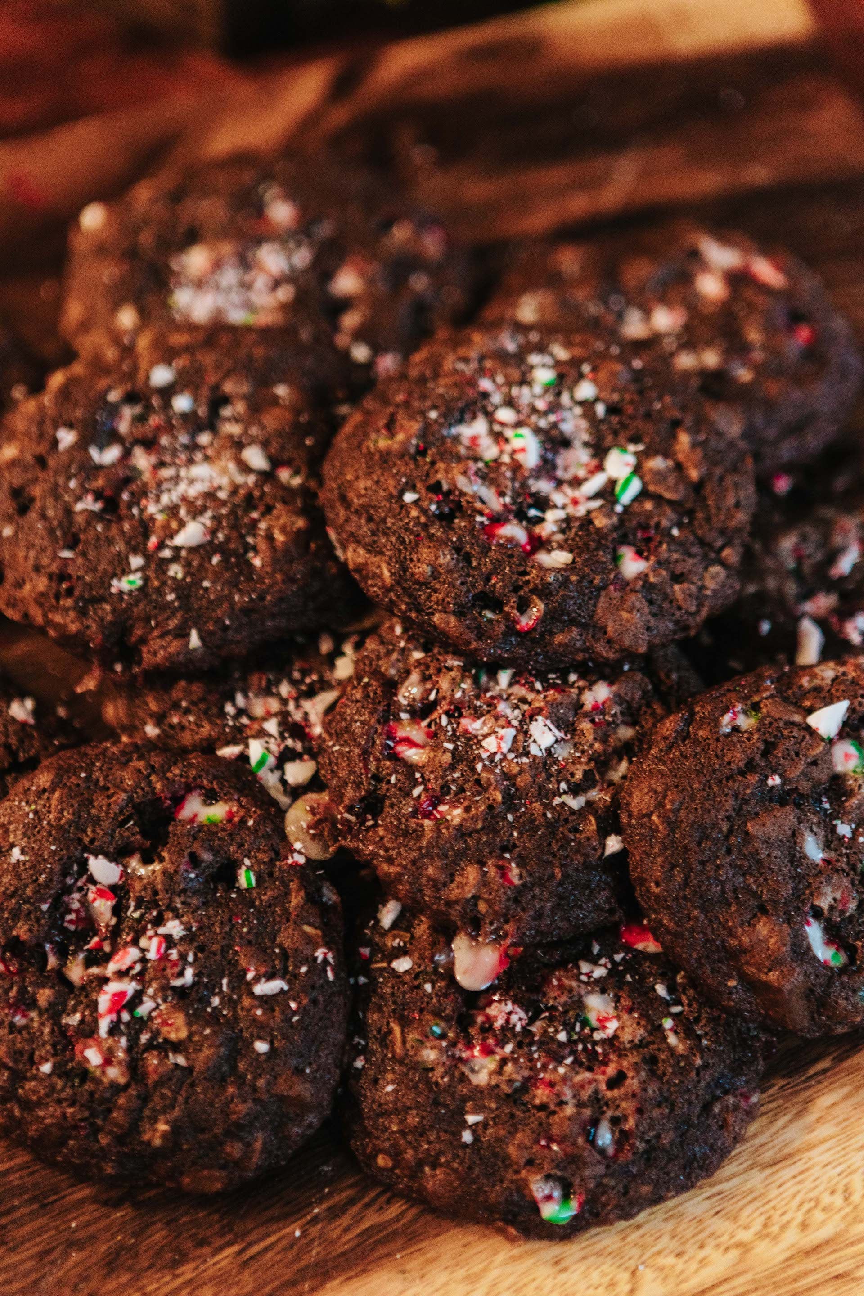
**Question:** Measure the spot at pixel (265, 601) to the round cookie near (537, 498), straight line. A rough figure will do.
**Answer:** 5 cm

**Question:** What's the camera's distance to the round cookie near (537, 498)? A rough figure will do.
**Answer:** 23 cm

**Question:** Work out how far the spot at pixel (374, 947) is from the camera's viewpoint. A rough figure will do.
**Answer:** 23 cm

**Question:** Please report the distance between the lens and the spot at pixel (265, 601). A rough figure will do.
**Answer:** 23 cm

